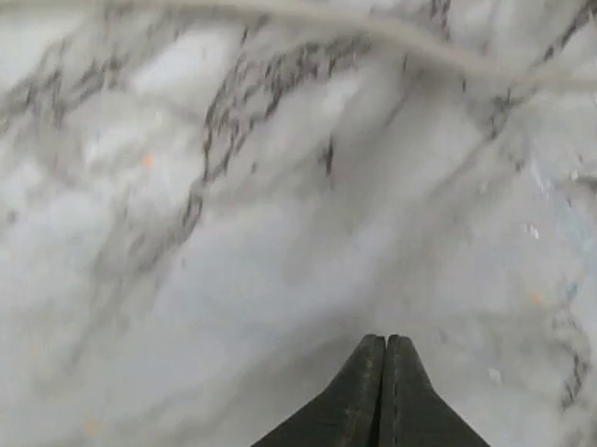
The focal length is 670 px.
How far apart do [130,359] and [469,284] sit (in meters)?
0.081

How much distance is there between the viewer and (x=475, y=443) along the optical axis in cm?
8.3

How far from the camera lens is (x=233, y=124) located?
150 mm

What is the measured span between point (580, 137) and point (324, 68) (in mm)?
61

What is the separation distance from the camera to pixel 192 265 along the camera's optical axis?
156mm

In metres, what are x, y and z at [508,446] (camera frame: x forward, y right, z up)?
(0.163, 0.054, -0.058)

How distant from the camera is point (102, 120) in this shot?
15.1 cm

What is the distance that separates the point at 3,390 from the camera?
162mm

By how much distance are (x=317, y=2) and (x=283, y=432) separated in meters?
0.092

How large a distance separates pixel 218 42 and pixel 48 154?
1.68 inches

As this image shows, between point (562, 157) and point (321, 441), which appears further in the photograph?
point (562, 157)

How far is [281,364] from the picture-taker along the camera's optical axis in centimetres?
16.0

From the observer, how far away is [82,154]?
0.152m

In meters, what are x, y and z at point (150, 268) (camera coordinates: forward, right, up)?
(0.156, -0.032, -0.010)

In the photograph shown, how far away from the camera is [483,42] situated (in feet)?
0.477

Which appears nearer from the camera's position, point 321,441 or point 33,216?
point 321,441

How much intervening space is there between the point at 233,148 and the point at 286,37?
1.03 inches

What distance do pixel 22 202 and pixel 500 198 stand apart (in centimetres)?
10.4

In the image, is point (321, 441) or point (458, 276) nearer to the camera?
point (321, 441)

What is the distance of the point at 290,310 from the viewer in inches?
6.21

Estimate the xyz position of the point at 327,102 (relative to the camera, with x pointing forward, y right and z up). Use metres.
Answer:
(0.149, 0.007, 0.026)
